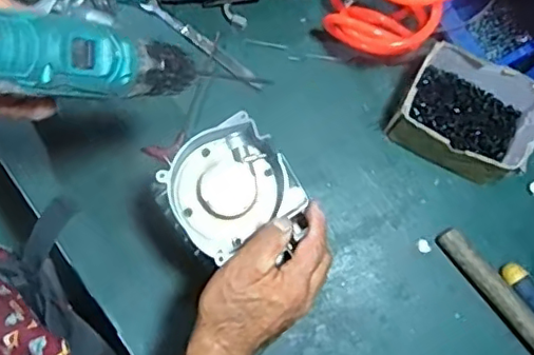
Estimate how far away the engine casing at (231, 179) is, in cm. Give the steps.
Opposite edges: (173, 223), (284, 156)
Real size ~ 12.1 cm
Apparent size = sqrt((284 - 173)**2 + (223 - 156)**2) = 130 px
Focal length ~ 600 px
Distance from the camera = focal length * real size / apparent size = 600 * 12.1 / 130 = 55.8 cm
